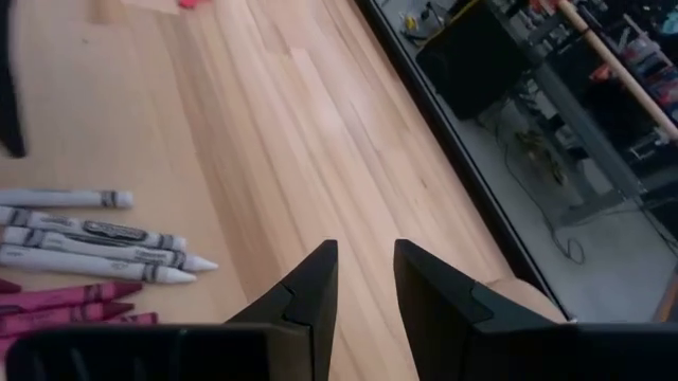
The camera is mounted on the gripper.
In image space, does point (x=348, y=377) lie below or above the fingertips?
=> below
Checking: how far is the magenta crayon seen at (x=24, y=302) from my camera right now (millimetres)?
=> 140
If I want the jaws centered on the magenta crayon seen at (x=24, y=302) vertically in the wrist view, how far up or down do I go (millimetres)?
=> down by 36
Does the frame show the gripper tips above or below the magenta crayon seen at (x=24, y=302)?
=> above
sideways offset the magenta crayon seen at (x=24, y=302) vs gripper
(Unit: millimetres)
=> left by 139
